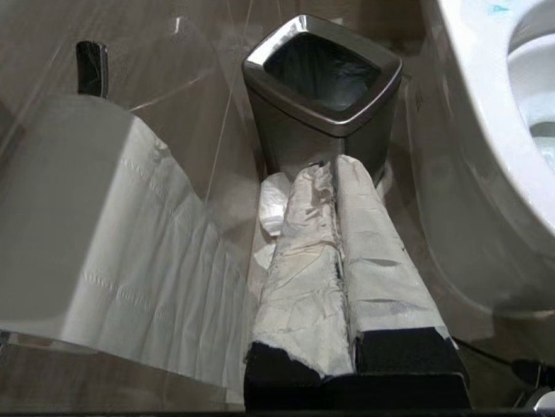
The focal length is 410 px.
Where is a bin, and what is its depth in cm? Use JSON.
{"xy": [322, 82], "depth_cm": 73.8}
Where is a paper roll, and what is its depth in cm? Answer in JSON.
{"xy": [45, 215], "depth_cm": 16.6}
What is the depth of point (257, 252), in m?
0.793
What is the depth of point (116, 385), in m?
0.360
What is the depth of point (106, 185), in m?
0.179
